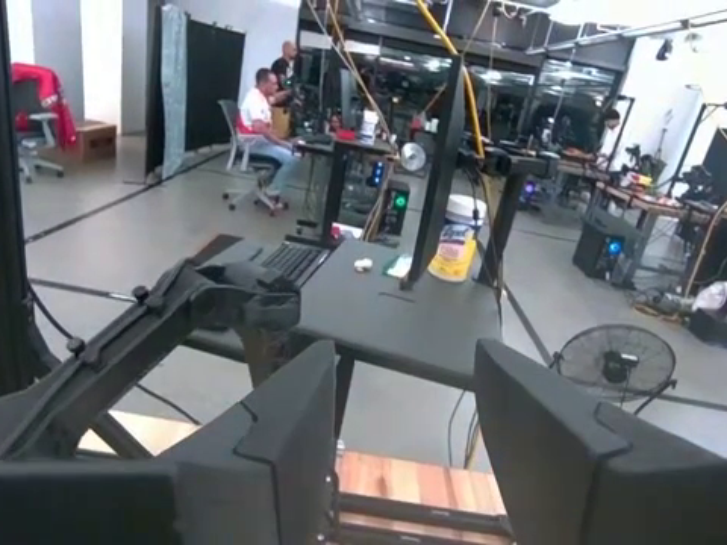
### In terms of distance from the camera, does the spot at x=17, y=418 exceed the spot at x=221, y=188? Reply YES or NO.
NO

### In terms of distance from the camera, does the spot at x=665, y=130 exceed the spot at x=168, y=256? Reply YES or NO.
YES

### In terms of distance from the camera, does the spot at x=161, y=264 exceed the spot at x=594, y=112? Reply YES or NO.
NO

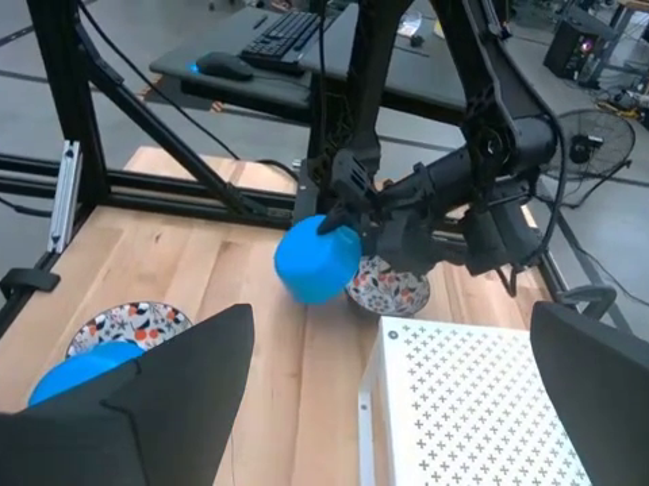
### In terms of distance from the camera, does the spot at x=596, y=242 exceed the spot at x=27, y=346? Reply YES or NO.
YES

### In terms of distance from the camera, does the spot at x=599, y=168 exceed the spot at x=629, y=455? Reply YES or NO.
YES

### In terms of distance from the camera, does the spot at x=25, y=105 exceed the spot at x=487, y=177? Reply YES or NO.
YES

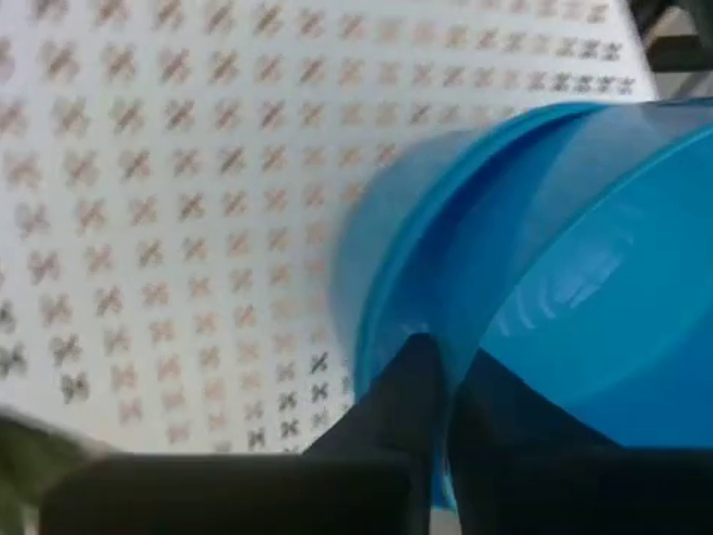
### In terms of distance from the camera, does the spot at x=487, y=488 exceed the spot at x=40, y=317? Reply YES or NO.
NO

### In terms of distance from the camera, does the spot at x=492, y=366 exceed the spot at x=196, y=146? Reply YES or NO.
NO

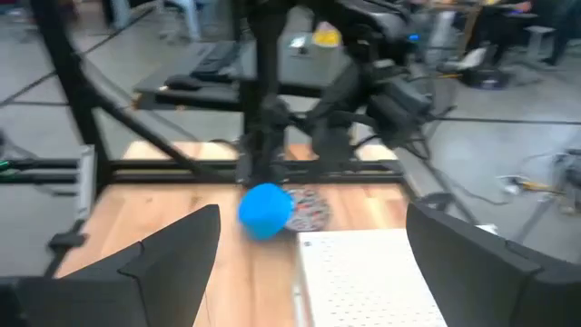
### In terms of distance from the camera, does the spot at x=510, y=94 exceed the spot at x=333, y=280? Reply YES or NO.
YES

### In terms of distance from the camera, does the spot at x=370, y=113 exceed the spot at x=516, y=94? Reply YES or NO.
NO

